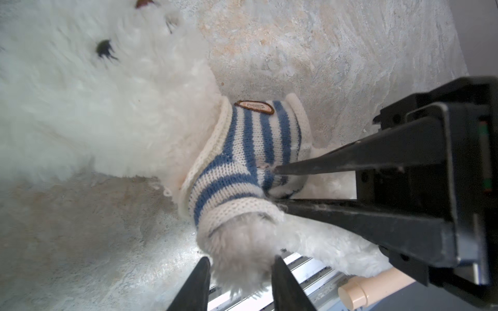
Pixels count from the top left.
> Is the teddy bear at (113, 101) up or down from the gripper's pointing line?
Up
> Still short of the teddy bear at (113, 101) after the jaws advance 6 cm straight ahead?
No
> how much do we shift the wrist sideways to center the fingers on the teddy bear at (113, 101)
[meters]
Left 0.070 m
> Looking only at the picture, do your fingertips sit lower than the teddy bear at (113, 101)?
Yes
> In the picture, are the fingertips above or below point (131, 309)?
Above
